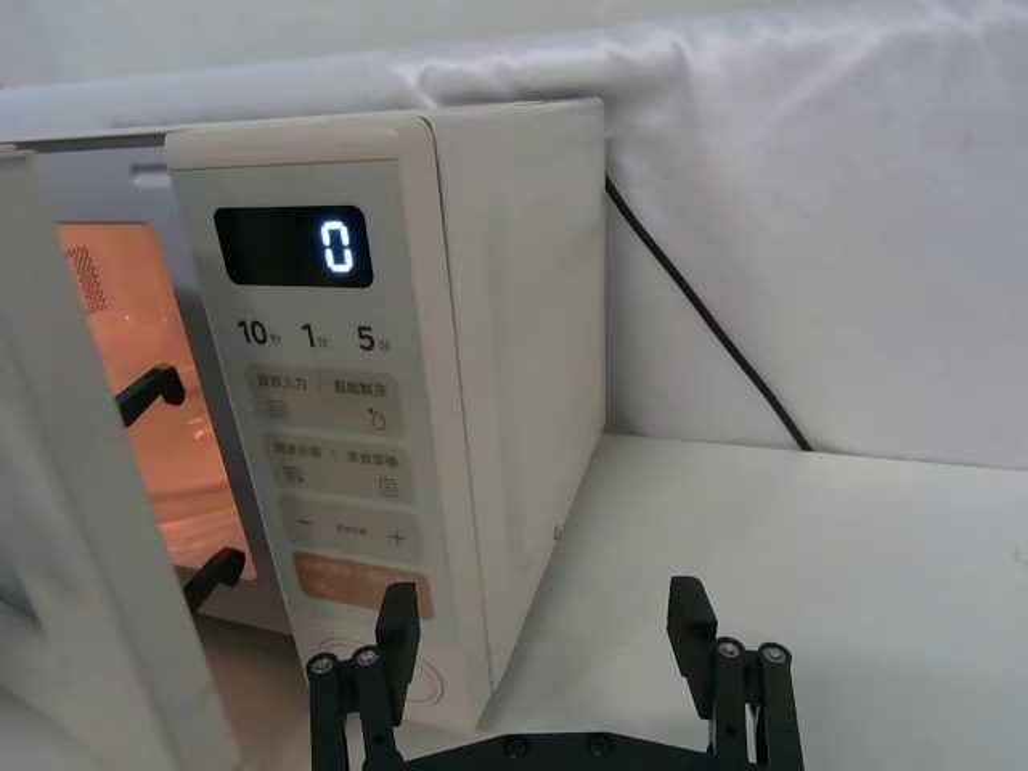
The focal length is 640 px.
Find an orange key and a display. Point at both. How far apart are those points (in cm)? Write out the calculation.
Orange key: pixel (362, 583), depth ~ 24.3 cm
Display: pixel (297, 244), depth ~ 18.9 cm
Difference across the image ~ 11.8 cm
Depth difference = 24.3 - 18.9 = 5.4 cm
Straight-line distance = sqrt(difference across the image**2 + depth difference**2) = sqrt(11.8**2 + 5.4**2) = 13.0 cm
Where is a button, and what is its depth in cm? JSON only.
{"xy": [426, 685], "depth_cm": 25.8}
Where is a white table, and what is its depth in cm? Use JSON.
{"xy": [836, 580], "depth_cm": 35.9}
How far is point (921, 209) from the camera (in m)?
0.386
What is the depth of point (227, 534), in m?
0.346
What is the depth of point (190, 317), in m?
0.216
